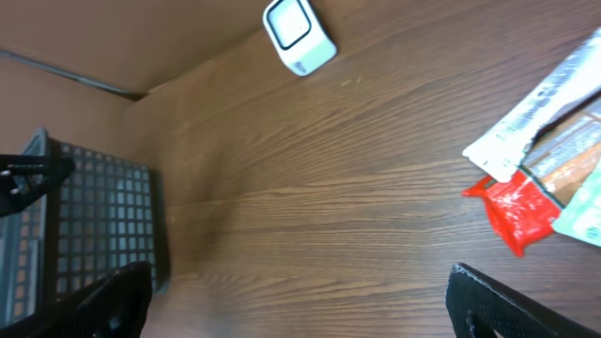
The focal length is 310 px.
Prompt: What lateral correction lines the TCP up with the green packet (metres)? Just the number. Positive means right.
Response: 0.286

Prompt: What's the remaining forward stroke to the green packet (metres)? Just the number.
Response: 0.189

